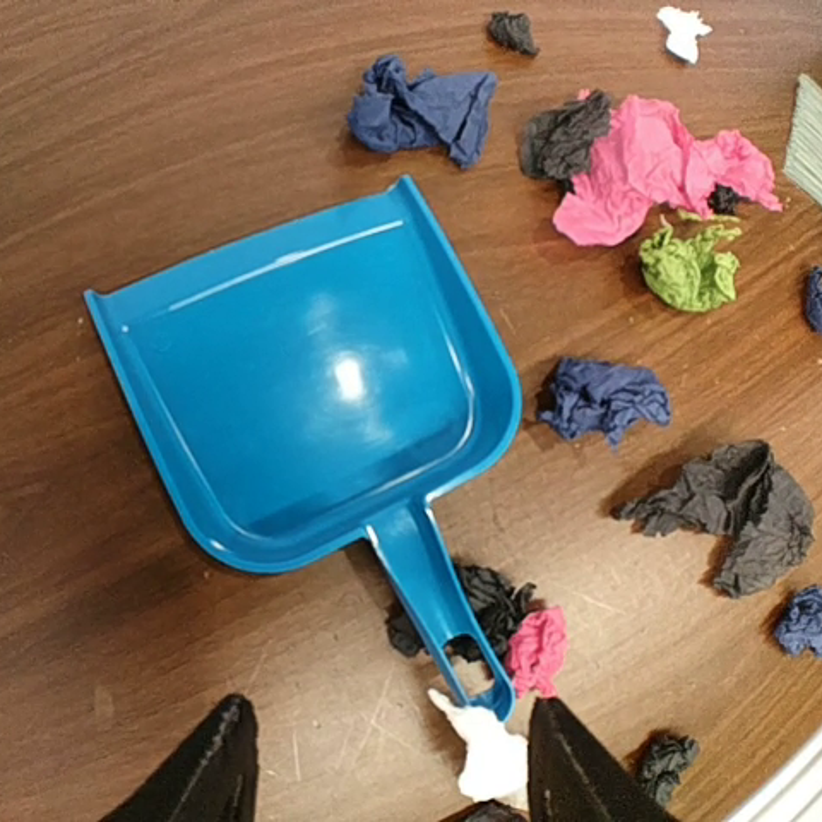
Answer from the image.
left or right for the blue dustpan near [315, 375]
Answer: Left.
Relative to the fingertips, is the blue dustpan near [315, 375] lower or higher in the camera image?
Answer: Higher.
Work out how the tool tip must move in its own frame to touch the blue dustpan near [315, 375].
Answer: 2.6 cm left, 2.3 cm up, 12.1 cm forward.
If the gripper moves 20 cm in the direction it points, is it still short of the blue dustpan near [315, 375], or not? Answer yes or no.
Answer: no
